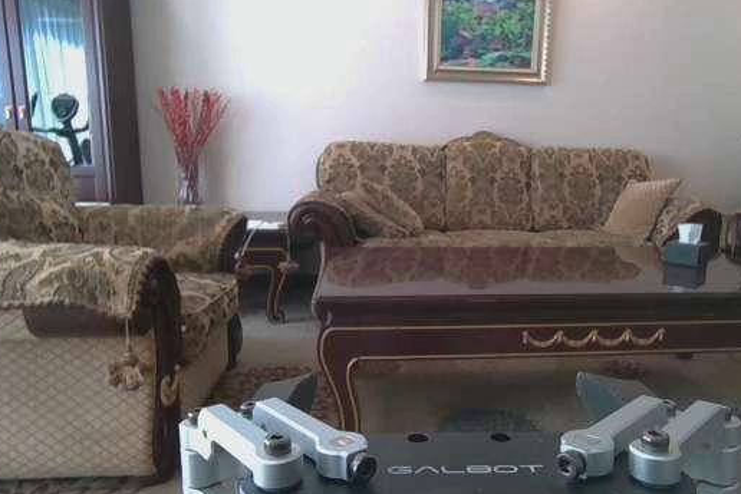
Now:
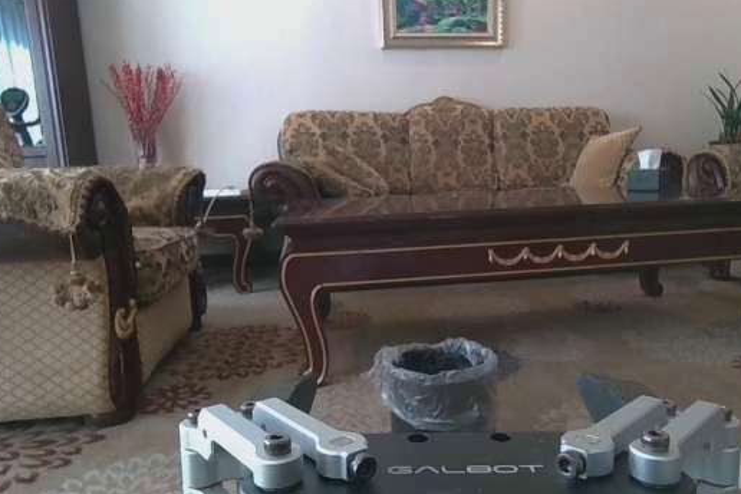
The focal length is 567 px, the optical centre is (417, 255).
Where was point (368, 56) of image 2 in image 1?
[410, 88]
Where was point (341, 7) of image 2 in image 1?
[386, 38]
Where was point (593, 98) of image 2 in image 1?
[635, 139]
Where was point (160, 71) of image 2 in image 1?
[206, 94]
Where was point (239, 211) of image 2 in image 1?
[276, 245]
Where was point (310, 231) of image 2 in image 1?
[348, 306]
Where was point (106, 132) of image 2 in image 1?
[152, 151]
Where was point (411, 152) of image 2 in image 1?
[447, 188]
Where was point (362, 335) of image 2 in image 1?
[392, 389]
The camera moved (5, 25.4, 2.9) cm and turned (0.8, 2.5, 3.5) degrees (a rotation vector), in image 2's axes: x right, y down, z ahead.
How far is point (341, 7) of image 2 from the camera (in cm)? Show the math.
In image 1: (386, 38)
Lens distortion: small
Corrected for the turn = (386, 38) rotated by (-0.8, -2.5, -3.5) degrees = (348, 49)
Disparity in y = 49 − 7 = 42 px
Pixels from centre = 49 − 255 = -206 px
Depth = (focal length × move down − pixels from centre × move ahead) ÷ disparity = (567 × 25.4 − (-206) × 2.9) ÷ 42 = (14401.8 − (-597.4)) ÷ 42 = 14999.2 ÷ 42 = 357.1 cm
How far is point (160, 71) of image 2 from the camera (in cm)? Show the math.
In image 1: (206, 94)
Lens distortion: small
Corrected for the turn = (206, 94) rotated by (-0.8, -2.5, -3.5) degrees = (169, 114)
Disparity in y = 114 − 71 = 43 px
Pixels from centre = 114 − 255 = -141 px
Depth = (focal length × move down − pixels from centre × move ahead) ÷ disparity = (567 × 25.4 − (-141) × 2.9) ÷ 43 = (14401.8 − (-408.9)) ÷ 43 = 14810.7 ÷ 43 = 344.4 cm
